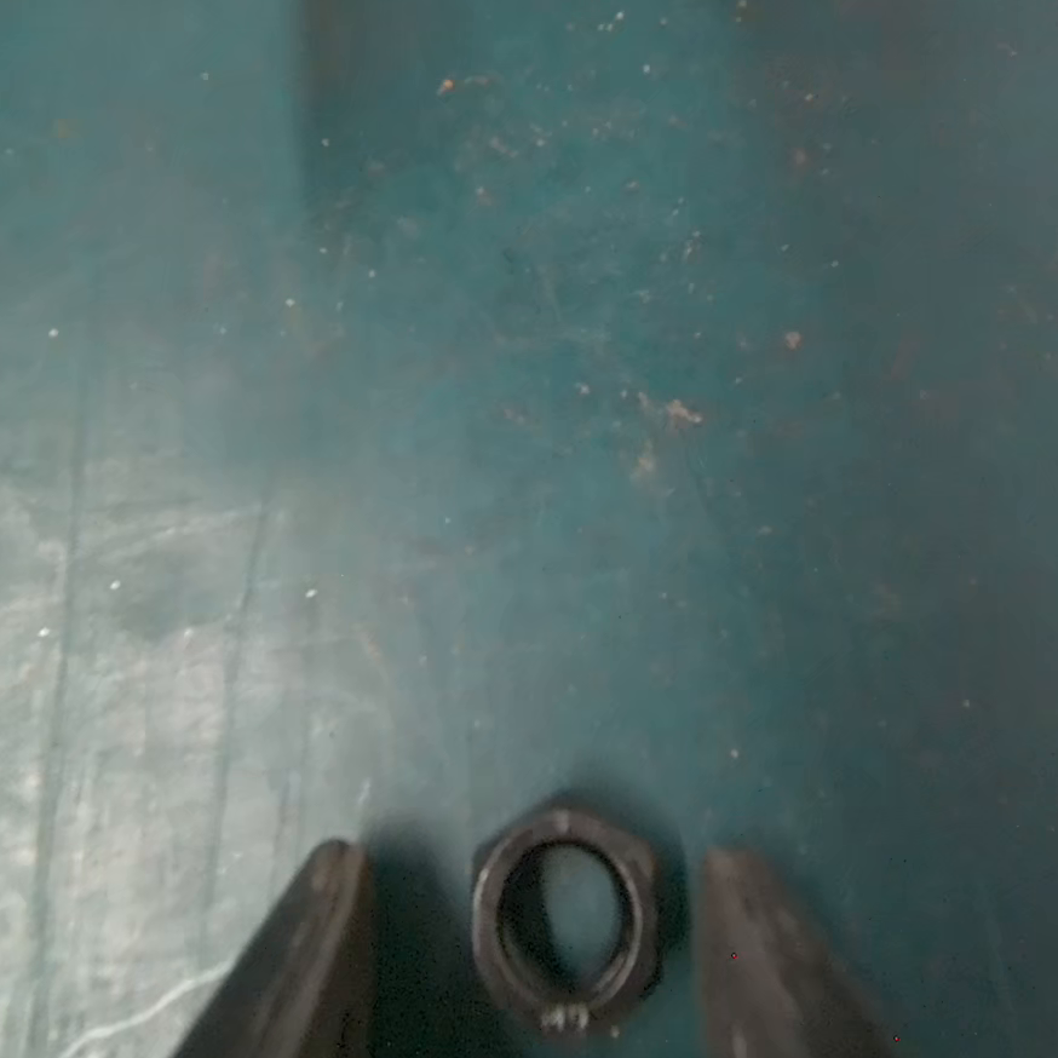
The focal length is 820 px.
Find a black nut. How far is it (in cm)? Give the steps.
Location: (562, 1010)
Endpoints: (471, 918), (657, 918)
Span in the image = 657 − 471 = 186 px
Actual span ≈ 2.2 cm
Distance = focal length × actual span / span in the image = 820 × 2.2 / 186 = 9.7 cm
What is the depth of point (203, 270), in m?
0.128
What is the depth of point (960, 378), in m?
0.128
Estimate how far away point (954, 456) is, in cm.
12.3
